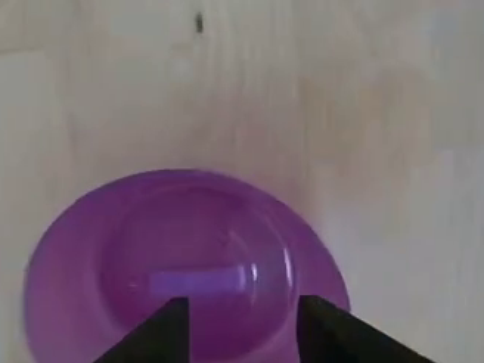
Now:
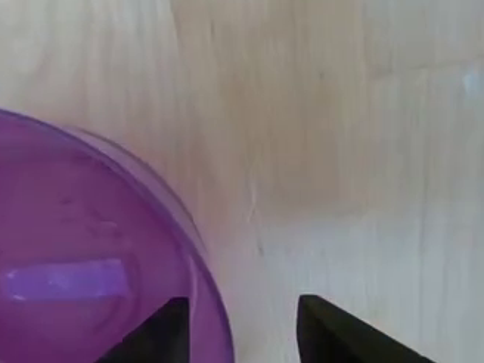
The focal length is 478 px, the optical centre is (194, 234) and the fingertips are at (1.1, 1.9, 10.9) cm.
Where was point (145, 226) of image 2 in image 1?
[264, 240]
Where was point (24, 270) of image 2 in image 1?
[163, 276]
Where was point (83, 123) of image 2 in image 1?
[228, 167]
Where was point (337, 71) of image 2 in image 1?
[410, 144]
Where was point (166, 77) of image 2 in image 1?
[292, 140]
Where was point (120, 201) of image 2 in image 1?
[246, 222]
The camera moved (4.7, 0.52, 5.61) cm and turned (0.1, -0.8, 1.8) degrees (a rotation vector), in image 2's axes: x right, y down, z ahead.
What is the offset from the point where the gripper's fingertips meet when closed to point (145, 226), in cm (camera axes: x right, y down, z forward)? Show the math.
Same point in image 1: (264, 240)
Lens distortion: small
Without the rotation = (264, 240) rotated by (-0.1, 0.8, -1.8) degrees = (271, 239)
Disparity in x = 271 - 145 = 126 px
Pixels from centre = 271 - 194 = 77 px
Depth = (focal length * move right - pixels from centre * move ahead) / disparity = (478 * 4.7 - 77 * 5.61) / 126 = (2246.6 - 431.97) / 126 = 1814.63 / 126 = 14.4 cm
Right of the camera = (x - centre x) * depth / focal length = (145 - 194) * 14.4 / 478 = -1.5 cm
Down from the camera = (y - centre y) * depth / focal length = (226 - 234) * 14.4 / 478 = -0.2 cm
From the fingertips = (right, down, depth) - fingertips = (-1.5, -0.2, 14.4) - (1.1, 1.9, 10.9) = (-2.6, -2.1, 3.5) cm
Between the fingers? no
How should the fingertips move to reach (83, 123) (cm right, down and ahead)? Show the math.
Same point in image 1: (228, 167)
Lens distortion: small
Without the rotation = (228, 167) rotated by (-0.1, 0.8, -1.8) degrees = (233, 167)
Disparity in x = 233 - 83 = 150 px
Pixels from centre = 233 - 194 = 39 px
Depth = (focal length * move right - pixels from centre * move ahead) / disparity = (478 * 4.7 - 39 * 5.61) / 150 = (2246.6 - 218.79) / 150 = 2027.81 / 150 = 13.5 cm
Right of the camera = (x - centre x) * depth / focal length = (83 - 194) * 13.5 / 478 = -3.1 cm
Down from the camera = (y - centre y) * depth / focal length = (123 - 234) * 13.5 / 478 = -3.1 cm
From the fingertips = (right, down, depth) - fingertips = (-3.1, -3.1, 13.5) - (1.1, 1.9, 10.9) = (-4.2, -5.0, 2.6) cm
Between the fingers? no
